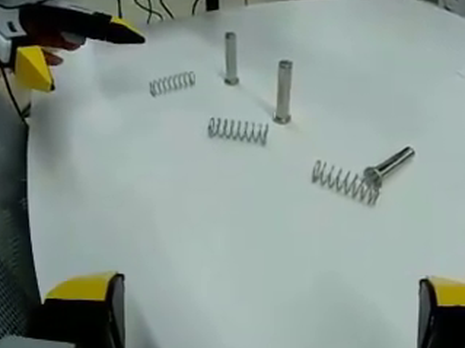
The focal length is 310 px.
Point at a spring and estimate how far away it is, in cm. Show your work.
Pixel: (349, 184)
Endpoints: (314, 169), (377, 195)
Size in pixels = sqrt((377 - 314)^2 + (195 - 169)^2) = 68 px
True size ≈ 5.3 cm
Distance from the camera = focal length * true size / size in pixels = 310 * 5.3 / 68 = 24.2 cm
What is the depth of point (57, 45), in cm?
27.9
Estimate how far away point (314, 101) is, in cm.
32.2
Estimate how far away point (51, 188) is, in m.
0.209
